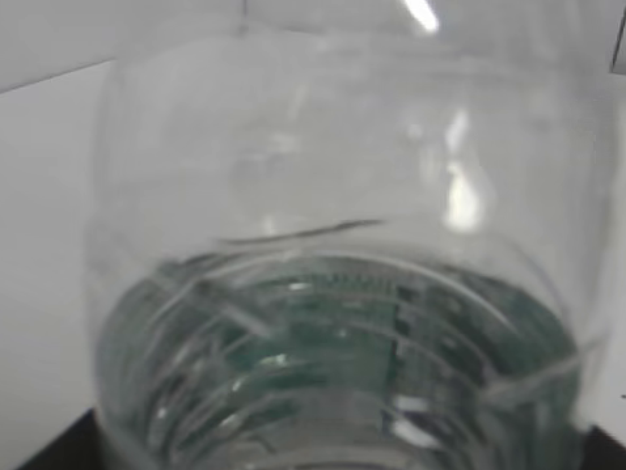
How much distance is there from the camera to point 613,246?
12.66 inches

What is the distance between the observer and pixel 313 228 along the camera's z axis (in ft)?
1.02

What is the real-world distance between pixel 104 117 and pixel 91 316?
0.715ft

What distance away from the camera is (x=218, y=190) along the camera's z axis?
0.34 m

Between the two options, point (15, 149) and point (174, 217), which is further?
point (15, 149)

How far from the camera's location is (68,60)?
1.673 feet

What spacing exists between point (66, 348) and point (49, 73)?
1.117ft

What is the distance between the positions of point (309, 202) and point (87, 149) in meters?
0.14

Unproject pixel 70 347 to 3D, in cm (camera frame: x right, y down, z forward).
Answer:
(-8.3, 3.8, 22.3)

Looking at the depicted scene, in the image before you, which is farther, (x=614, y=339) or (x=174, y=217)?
(x=174, y=217)

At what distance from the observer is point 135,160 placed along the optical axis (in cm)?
36.3

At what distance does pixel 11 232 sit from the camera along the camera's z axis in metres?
0.29

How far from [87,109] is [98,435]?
1.261ft

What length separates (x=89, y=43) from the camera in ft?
1.72

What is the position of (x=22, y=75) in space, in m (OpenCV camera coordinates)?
(-0.214, -0.118, 0.475)

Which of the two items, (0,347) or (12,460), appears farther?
(0,347)

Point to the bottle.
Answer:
[352, 308]

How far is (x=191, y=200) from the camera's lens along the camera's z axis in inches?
12.80
